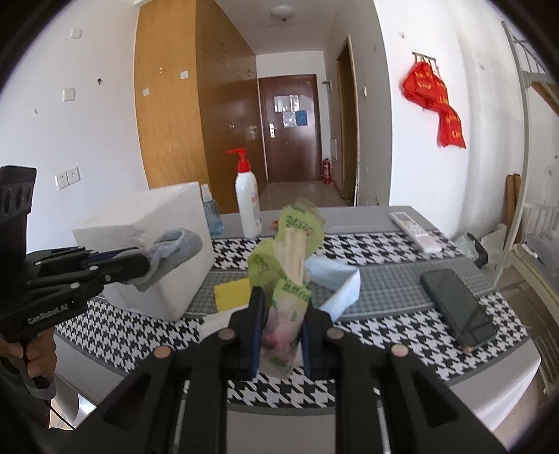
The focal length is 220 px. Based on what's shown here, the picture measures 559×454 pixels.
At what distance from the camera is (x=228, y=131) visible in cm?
183.2

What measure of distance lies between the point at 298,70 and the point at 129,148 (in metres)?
3.173

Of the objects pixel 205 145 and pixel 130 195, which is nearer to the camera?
pixel 130 195

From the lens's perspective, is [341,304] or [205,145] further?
[205,145]

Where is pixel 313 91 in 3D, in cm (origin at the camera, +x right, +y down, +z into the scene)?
(59.3, -255.8, 307.1)

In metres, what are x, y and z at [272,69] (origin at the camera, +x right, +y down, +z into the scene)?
(-0.134, -2.975, 2.916)

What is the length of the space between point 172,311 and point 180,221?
0.130 m

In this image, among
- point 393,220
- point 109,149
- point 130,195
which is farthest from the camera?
point 109,149

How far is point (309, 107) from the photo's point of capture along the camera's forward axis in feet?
10.573

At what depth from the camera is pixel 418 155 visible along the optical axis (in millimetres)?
1128

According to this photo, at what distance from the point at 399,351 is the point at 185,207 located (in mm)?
313

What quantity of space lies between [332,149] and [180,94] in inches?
107.19

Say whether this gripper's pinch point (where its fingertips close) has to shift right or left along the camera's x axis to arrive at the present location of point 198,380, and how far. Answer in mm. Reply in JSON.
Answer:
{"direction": "left", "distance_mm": 27}

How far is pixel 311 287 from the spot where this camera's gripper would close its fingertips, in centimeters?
20.1

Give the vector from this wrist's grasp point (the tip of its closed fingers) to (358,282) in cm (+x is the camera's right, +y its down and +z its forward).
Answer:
(10.4, 2.3, 13.9)

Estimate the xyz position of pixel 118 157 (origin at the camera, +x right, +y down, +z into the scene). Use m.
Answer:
(-1.142, -0.570, 1.115)

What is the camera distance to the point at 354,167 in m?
2.593

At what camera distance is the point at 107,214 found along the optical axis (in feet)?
0.894

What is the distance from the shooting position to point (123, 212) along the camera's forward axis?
24.0 cm

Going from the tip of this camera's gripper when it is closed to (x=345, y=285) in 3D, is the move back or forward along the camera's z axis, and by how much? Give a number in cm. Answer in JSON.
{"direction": "forward", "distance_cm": 12.7}

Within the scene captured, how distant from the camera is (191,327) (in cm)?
26.2

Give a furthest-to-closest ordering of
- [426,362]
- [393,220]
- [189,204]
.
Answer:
[393,220] → [189,204] → [426,362]

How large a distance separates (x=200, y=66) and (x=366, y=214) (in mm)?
1527

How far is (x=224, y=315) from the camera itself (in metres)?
0.263

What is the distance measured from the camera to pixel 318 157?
365.3cm

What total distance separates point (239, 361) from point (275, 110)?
3954 mm

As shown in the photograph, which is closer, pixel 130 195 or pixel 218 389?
pixel 218 389
